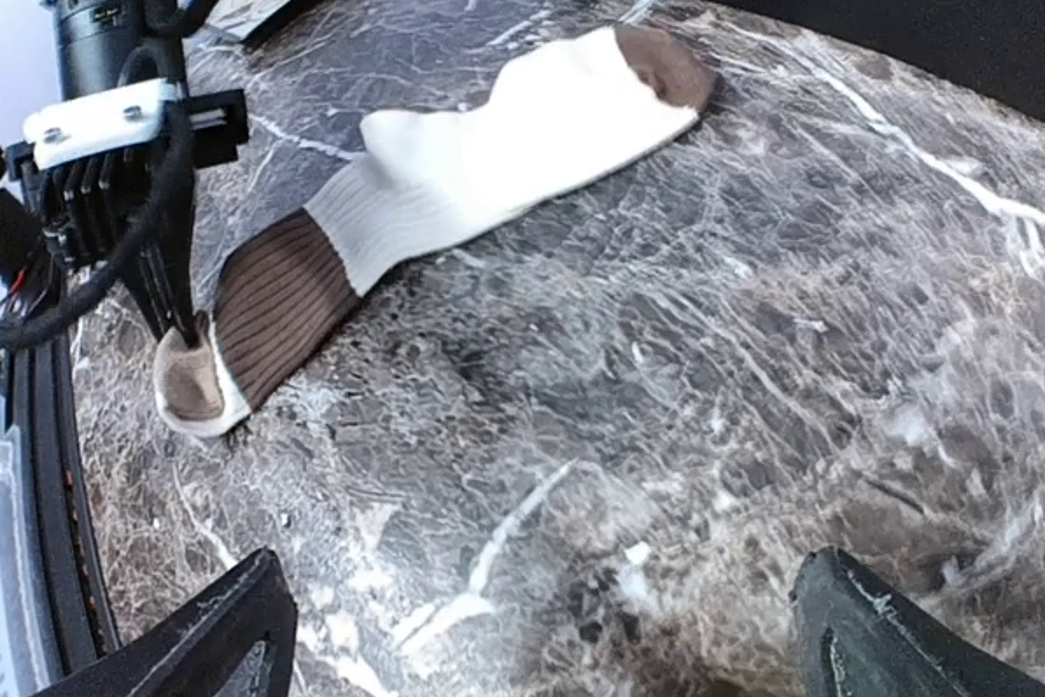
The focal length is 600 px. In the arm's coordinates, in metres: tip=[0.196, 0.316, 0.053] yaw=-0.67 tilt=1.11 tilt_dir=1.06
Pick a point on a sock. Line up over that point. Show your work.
Sock: pixel (578, 107)
Spot straight below the gripper: (606, 615)
Gap right in the image ≈ 0.001 m
Gap up in the image ≈ 0.183 m
Image right, in the arm's axes = (cos(yaw), sin(yaw)) = (cos(-0.67), sin(-0.67)) = (0.784, -0.621)
Image up, in the arm's axes = (-sin(yaw), cos(yaw)) = (0.621, 0.784)
Move = gap right × image right + gap up × image up = 0.001 × (0.784, -0.621) + 0.183 × (0.621, 0.784) = (0.114, 0.143) m
New position = tip + move = (0.196, 0.316) + (0.114, 0.143) = (0.310, 0.459) m
Distance to move = √(0.114² + 0.143²) = 0.183 m
Already lined up (within 0.02 m)? 0.183 ≥ 0.02, so no
